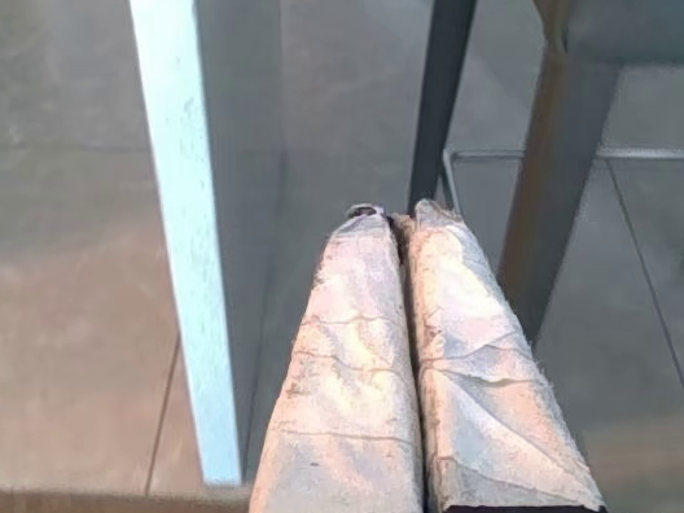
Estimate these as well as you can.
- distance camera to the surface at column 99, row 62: 1.5m
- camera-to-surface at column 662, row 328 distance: 1.1m
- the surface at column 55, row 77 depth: 1.4m
